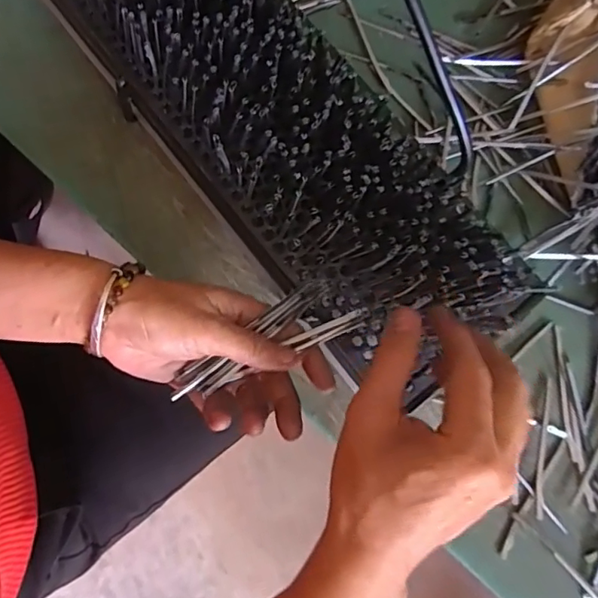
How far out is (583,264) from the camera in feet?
1.561

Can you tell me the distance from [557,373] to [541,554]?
0.136 metres

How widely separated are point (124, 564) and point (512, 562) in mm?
758

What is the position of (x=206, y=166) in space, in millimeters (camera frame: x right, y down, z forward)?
(-69, -99, 358)

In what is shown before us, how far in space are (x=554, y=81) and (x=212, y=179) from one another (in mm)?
328

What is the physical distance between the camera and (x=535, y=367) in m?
0.488

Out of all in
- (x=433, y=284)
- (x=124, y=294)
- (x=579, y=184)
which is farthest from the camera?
(x=579, y=184)

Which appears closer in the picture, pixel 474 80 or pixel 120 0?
pixel 120 0

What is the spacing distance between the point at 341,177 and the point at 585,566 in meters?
0.365

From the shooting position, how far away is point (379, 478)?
27.0cm

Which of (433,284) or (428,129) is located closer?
(433,284)

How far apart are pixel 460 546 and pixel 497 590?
37mm

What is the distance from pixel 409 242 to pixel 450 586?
0.974 metres

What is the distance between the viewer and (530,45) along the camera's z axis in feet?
1.593

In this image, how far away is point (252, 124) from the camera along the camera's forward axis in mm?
322

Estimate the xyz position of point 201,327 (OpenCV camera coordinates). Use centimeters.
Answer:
(-5.9, 1.3, 30.1)

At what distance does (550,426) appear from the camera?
0.485 metres

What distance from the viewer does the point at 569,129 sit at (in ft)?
1.529

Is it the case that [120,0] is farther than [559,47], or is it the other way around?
[559,47]

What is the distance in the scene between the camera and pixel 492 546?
1.564 feet

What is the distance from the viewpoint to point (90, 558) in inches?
18.43

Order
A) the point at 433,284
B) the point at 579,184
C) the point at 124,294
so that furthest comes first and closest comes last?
the point at 579,184 > the point at 433,284 > the point at 124,294

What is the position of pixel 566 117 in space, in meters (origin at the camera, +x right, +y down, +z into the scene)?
(0.221, -0.162, 0.466)
